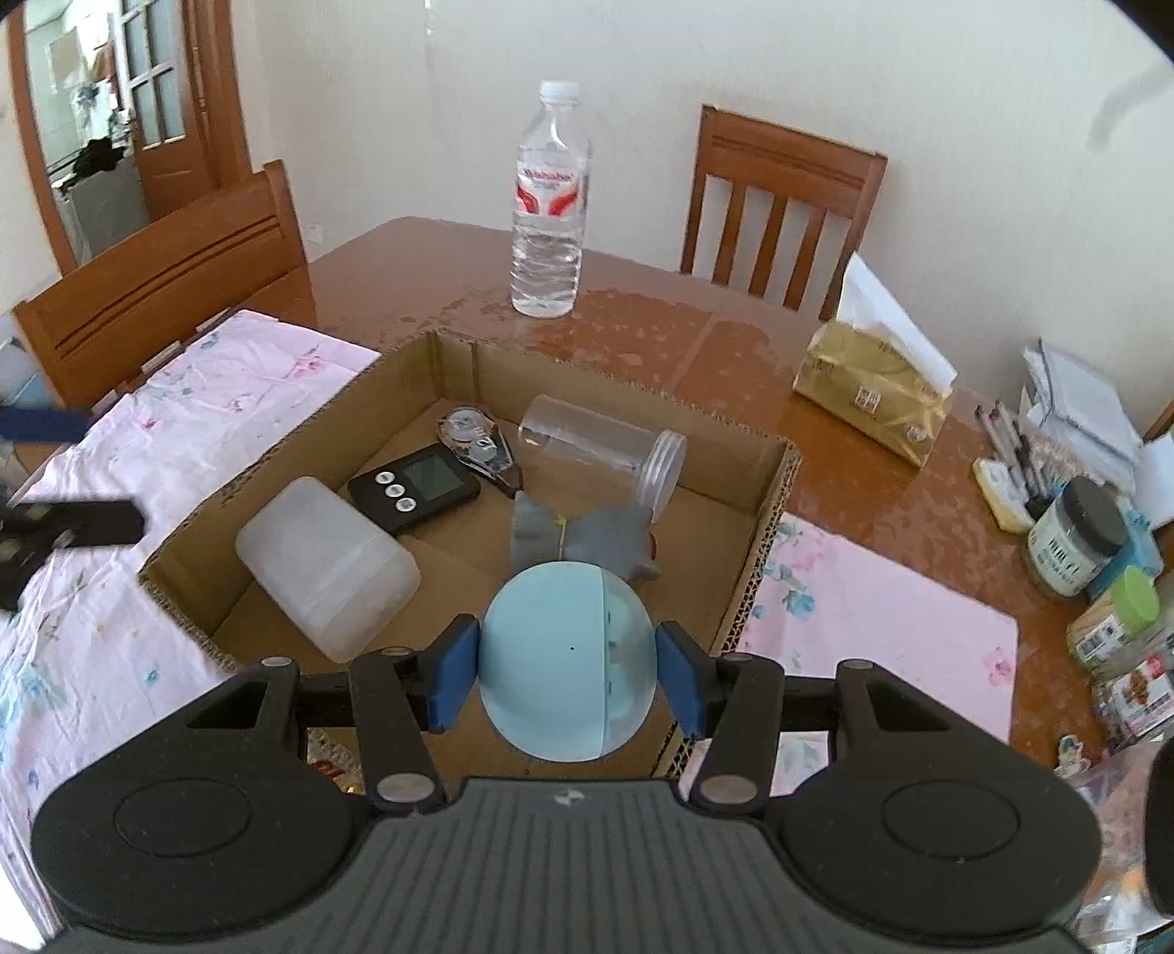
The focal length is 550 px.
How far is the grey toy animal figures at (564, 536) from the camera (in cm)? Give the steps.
True size ≈ 6.8 cm
Opposite edges: (511, 532), (653, 543)
Size in pixels = √((653 - 511)² + (543 - 532)²) = 142 px
Depth = focal length × true size / size in pixels = 550 × 6.8 / 142 = 26.3 cm
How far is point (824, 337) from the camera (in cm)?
40.1
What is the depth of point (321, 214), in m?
1.581
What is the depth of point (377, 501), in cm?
30.1
